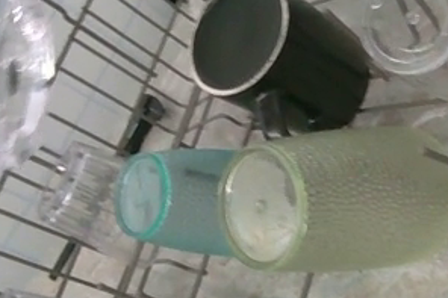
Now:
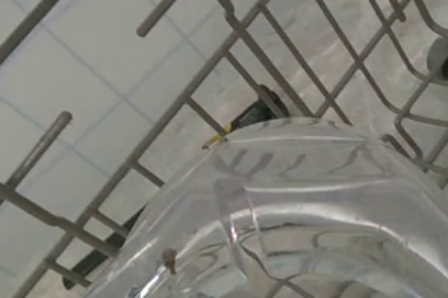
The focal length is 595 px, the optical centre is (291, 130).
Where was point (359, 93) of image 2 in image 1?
hidden
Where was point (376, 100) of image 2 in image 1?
hidden
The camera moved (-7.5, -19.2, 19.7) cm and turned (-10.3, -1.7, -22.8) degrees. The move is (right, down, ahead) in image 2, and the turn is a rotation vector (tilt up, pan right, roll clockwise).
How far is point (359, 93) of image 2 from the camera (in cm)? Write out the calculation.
Same point in image 1: hidden, so can't triangulate
Depth ≈ 46.0 cm
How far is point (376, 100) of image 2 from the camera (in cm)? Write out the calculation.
Same point in image 1: hidden, so can't triangulate
Depth ≈ 44.8 cm
